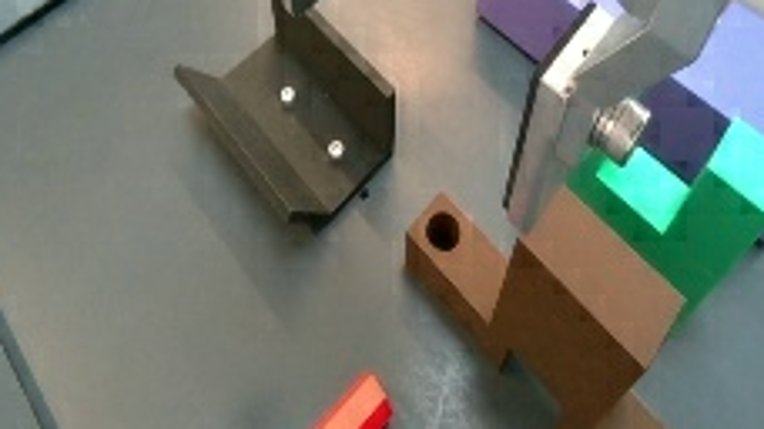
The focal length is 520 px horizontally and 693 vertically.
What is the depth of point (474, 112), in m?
0.37
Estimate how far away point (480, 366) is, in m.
0.29
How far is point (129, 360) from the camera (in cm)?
29.7
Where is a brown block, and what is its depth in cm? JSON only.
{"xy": [584, 323], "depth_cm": 20.7}
